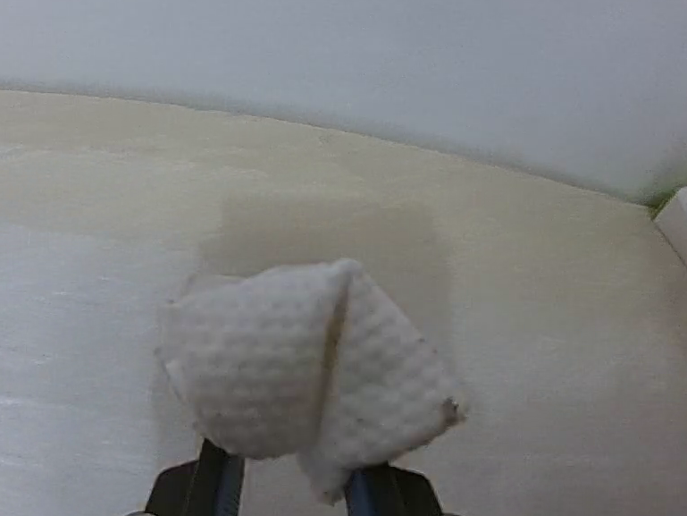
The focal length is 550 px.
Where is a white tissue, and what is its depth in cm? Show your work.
Pixel: (287, 360)
Endpoints: (199, 430), (399, 309)
Apparent size = sqrt((399 - 199)**2 + (430 - 309)**2) = 234 px
Real size ~ 4.0 cm
Depth = focal length * real size / apparent size = 550 * 4.0 / 234 = 9.4 cm
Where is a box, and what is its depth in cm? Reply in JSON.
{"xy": [683, 219], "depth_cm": 32.8}
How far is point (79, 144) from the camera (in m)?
0.29
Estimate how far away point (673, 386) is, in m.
0.27
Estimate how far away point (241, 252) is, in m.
0.27
